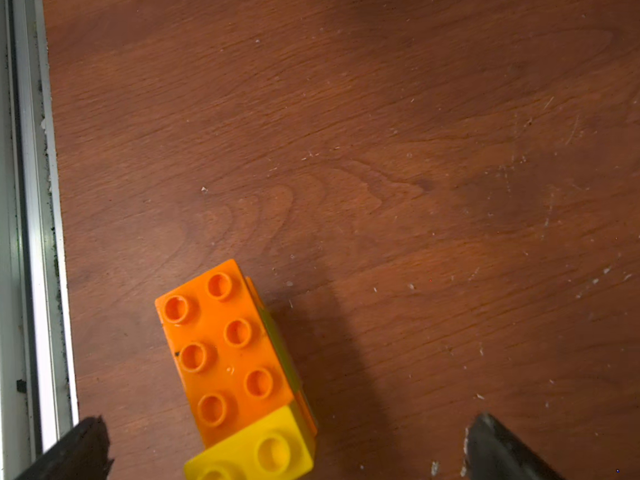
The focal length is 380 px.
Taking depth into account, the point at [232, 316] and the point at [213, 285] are 1.3 centimeters apart.
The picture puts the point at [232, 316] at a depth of 12.6 centimeters.
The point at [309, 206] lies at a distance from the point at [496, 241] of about 9.5 centimeters.
